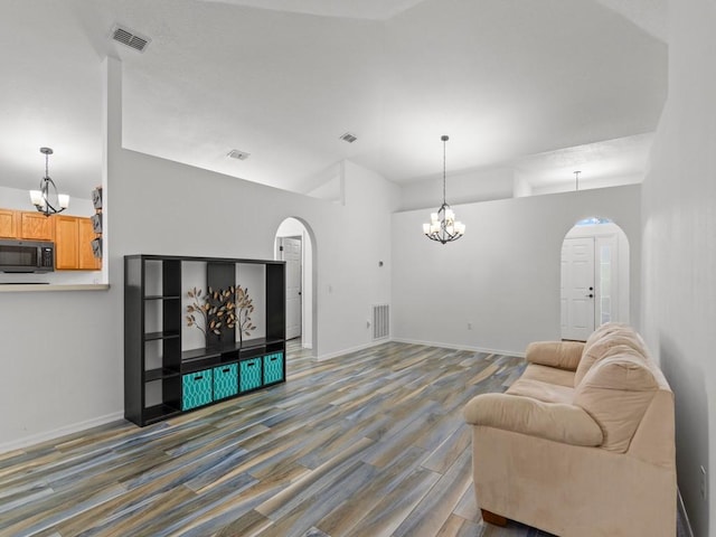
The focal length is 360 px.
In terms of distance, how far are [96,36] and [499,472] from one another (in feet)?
14.8

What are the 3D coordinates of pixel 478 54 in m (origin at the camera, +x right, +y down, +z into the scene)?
(1.29, -2.30, 3.86)

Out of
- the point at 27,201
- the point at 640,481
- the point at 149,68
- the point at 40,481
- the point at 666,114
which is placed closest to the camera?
the point at 640,481

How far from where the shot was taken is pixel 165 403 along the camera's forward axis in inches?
145

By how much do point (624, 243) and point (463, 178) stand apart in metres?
3.68

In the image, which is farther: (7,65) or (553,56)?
(553,56)

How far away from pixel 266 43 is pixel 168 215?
2.03 meters

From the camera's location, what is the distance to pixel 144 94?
3.84 meters

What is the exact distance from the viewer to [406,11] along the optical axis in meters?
3.54

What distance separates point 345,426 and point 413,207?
17.5 feet

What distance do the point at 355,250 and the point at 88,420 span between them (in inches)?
174

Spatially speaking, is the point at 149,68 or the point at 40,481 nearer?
the point at 40,481

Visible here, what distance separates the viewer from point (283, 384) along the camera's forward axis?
4.50 metres

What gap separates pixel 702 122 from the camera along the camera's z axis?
5.42 ft

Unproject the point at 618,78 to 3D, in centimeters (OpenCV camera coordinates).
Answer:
(286, -208, 396)

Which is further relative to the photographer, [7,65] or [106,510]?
[7,65]

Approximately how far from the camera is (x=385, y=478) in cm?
243

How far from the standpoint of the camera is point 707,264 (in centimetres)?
158

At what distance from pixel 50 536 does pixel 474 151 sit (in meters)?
6.38

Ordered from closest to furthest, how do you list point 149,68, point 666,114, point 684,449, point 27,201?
point 684,449
point 666,114
point 149,68
point 27,201

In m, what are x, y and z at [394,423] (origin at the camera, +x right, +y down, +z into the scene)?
(0.33, 1.42, 3.30)

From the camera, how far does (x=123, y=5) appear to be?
9.73 ft

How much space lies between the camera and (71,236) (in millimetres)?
5926
